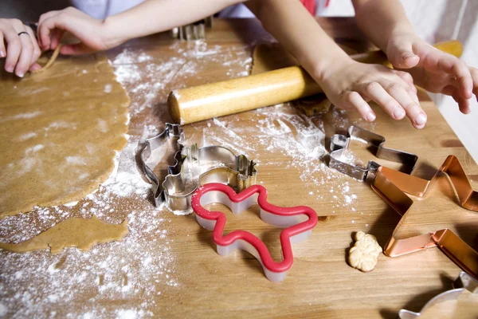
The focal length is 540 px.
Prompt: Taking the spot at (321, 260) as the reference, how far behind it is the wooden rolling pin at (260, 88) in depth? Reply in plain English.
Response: The wooden rolling pin at (260, 88) is more remote from the camera than the spot at (321, 260) by 12.8 cm.

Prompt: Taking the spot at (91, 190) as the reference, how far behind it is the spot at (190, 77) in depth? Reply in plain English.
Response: The spot at (190, 77) is more remote from the camera than the spot at (91, 190) by 14.2 cm.

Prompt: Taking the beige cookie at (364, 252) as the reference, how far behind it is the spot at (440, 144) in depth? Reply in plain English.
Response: The spot at (440, 144) is more remote from the camera than the beige cookie at (364, 252) by 11.2 cm.

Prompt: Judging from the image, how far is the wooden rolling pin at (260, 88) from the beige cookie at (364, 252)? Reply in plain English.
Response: The beige cookie at (364, 252) lies at a distance from the wooden rolling pin at (260, 88) of about 22.5 cm.

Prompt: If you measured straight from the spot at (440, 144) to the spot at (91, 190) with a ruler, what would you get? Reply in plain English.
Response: distance from the spot at (440, 144) to the spot at (91, 190) is roughly 37.2 cm

